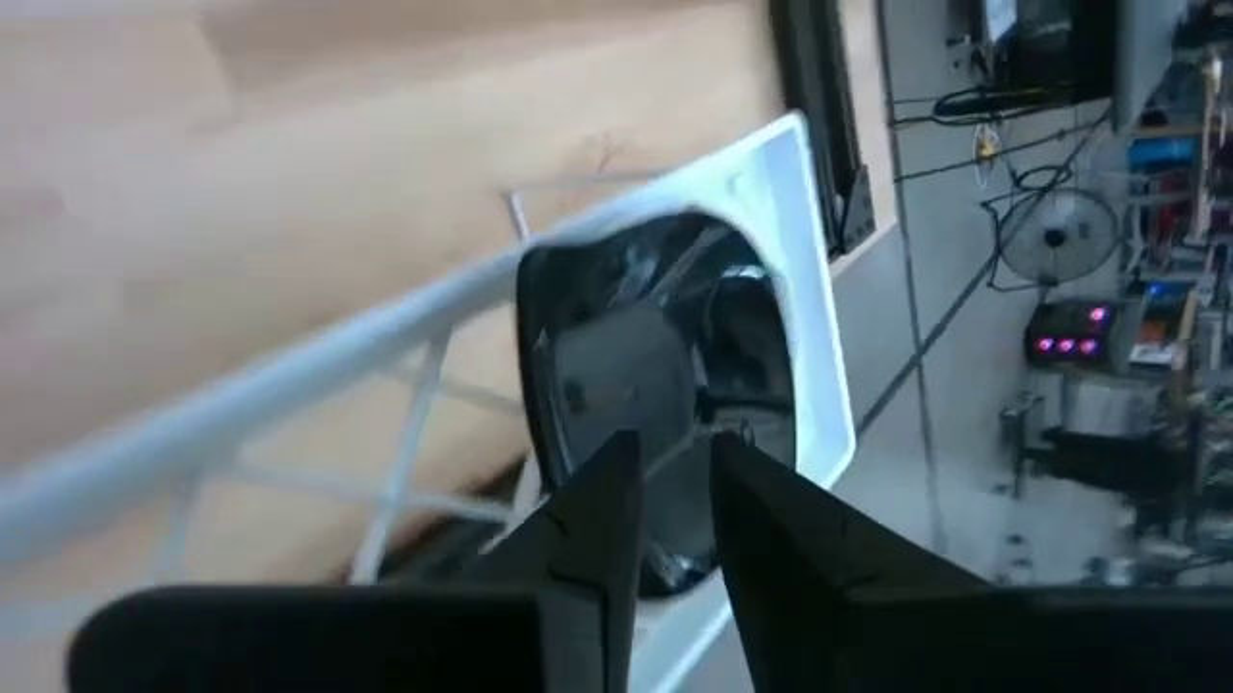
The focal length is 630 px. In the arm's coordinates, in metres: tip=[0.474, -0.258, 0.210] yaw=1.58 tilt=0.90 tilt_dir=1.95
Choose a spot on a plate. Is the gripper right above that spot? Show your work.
Plate: at (655, 357)
Where the gripper would land: (566, 436)
Offset right in the picture ≈ 0.030 m
Offset up in the picture ≈ 0.014 m
Picture right, in the arm's axes = (cos(yaw), sin(yaw)) = (cos(1.58), sin(1.58)) = (-0.009, 1.000)
Picture up, in the arm's axes = (-sin(yaw), cos(yaw)) = (-1.000, -0.009)
Move = offset right × picture right + offset up × picture up = 0.030 × (-0.009, 1.000) + 0.014 × (-1.000, -0.009) = (-0.014, 0.030) m
Goal = tip + move = (0.474, -0.258) + (-0.014, 0.030) = (0.460, -0.228) m
Length of the move = √((-0.014)² + 0.030²) = 0.033 m
Lined up (within 0.02 m)? 0.033 ≥ 0.02, so no
